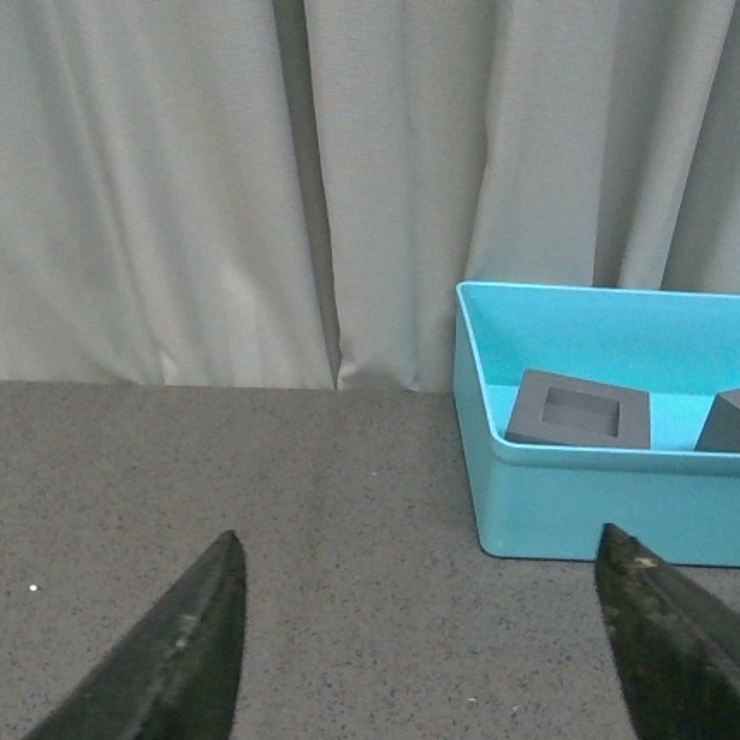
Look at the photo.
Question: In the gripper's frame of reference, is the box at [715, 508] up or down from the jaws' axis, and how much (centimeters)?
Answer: The up/down offset of the box at [715, 508] from the tool axis, in gripper coordinates, is 19.2 centimeters down.

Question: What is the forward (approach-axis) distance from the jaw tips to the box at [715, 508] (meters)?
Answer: Measured along the approach axis, the fingertips are short of the box at [715, 508] by 0.263 meters.

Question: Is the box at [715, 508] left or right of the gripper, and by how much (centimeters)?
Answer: The arm's lateral step to align the jaws with the box at [715, 508] is 22.1 centimeters to the right.

